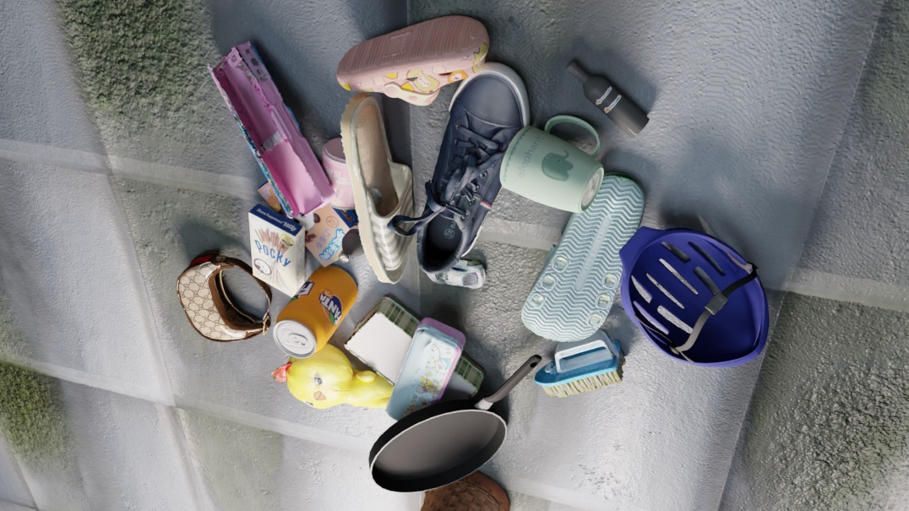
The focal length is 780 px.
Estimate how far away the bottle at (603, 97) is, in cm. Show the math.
Opposite edges: (569, 62), (643, 129)
Real size parallel to the image plane ≈ 11.6 cm
Apparent size = √((643 - 569)² + (129 - 62)²) = 100 px
Depth = focal length · real size / apparent size = 780 · 11.6 / 100 = 90.5 cm
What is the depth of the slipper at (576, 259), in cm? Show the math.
Opposite edges: (633, 179), (551, 340)
Real size parallel to the image plane ≈ 23.5 cm
Apparent size = √((633 - 551)² + (340 - 179)²) = 181 px
Depth = focal length · real size / apparent size = 780 · 23.5 / 181 = 101.3 cm
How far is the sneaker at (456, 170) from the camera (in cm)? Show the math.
Opposite edges: (515, 70), (419, 265)
Real size parallel to the image plane ≈ 27.1 cm
Apparent size = √((515 - 419)² + (265 - 70)²) = 217 px
Depth = focal length · real size / apparent size = 780 · 27.1 / 217 = 97.4 cm
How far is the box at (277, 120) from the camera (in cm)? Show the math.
Opposite edges: (230, 51), (316, 209)
Real size parallel to the image plane ≈ 23.5 cm
Apparent size = √((316 - 230)² + (209 - 51)²) = 180 px
Depth = focal length · real size / apparent size = 780 · 23.5 / 180 = 101.8 cm
